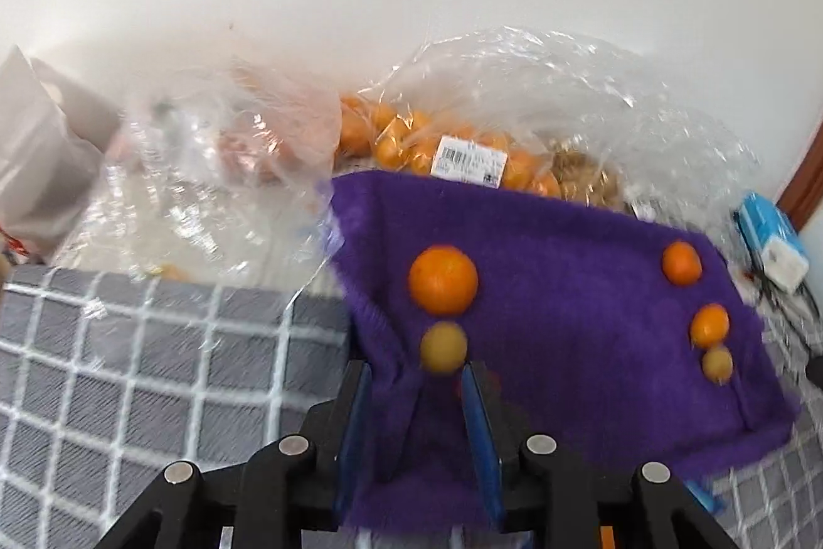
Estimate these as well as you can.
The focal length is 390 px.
How far should the jaws open to grab the round orange at (441,276)?
A. 3.9cm
B. 2.3cm
A

How far into the scene is the purple towel, counting from the camera?
A. 83.3cm
B. 55.0cm
C. 36.3cm
D. 24.0cm
D

What's the distance from my viewpoint to the round orange at (441,276)?
A. 43.1cm
B. 20.9cm
B

